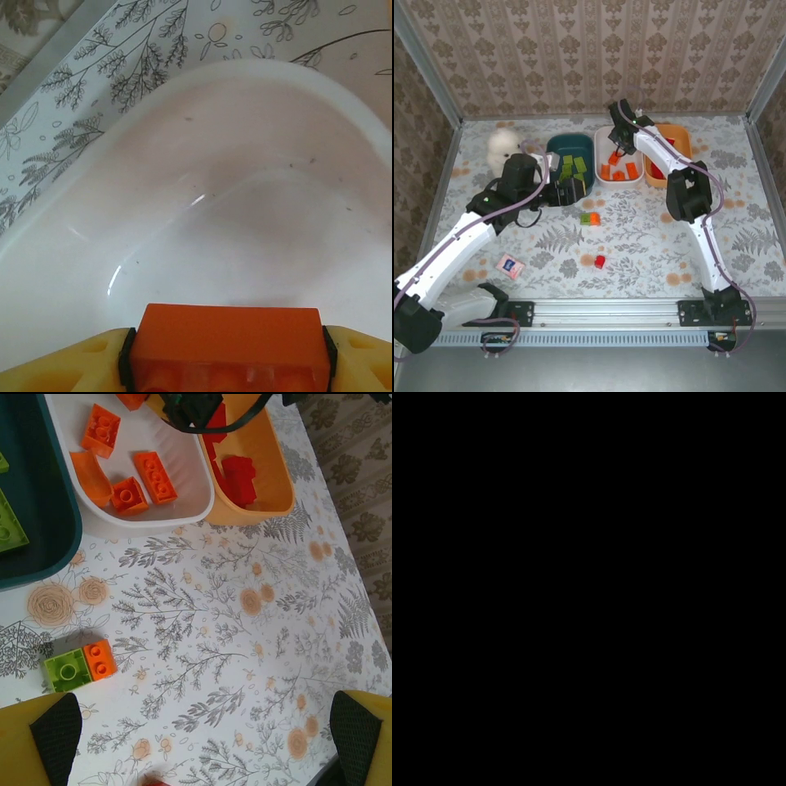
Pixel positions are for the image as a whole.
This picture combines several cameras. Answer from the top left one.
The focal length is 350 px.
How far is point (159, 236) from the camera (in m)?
0.163
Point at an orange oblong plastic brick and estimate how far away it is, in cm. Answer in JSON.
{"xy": [226, 344], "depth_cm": 8.3}
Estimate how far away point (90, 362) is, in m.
0.072
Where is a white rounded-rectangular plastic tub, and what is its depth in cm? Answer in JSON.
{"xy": [69, 241], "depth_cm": 13.9}
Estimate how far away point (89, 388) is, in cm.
6.2
